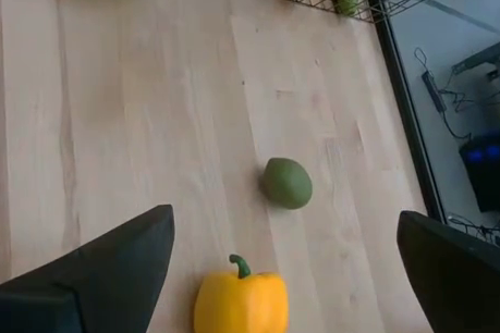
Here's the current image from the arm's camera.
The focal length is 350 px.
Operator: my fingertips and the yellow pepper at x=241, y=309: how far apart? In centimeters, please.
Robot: About 19 cm from the yellow pepper at x=241, y=309.
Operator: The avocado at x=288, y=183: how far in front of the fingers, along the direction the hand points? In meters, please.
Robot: Approximately 0.24 m.
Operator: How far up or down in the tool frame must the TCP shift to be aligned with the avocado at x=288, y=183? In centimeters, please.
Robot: The TCP, moving up or down in the end effector's frame to center on the avocado at x=288, y=183, needs to go 10 cm down.
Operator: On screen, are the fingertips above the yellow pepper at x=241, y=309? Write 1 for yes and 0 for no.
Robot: 1.
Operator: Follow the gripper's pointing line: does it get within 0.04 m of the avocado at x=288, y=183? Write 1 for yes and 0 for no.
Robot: 0
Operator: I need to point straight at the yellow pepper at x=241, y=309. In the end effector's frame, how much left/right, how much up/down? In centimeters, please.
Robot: It's 2 cm left and 15 cm down in the gripper's frame.
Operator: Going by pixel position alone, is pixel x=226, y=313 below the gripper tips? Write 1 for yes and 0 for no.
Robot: 1.
